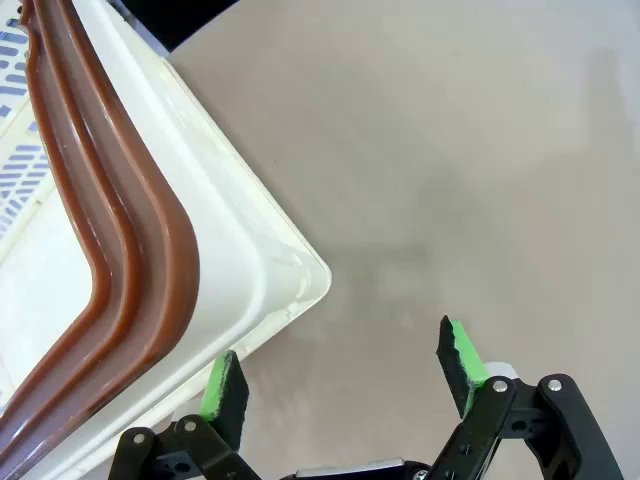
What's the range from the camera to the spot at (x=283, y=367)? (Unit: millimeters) approx. 247 millimeters
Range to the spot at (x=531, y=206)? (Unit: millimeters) approx. 234 millimeters
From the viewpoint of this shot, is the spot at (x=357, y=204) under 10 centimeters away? no
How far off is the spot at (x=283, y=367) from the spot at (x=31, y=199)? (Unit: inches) approx. 11.7 inches
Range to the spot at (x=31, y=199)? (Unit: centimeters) approx. 27.1 centimeters
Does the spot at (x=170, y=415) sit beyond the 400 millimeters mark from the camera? no
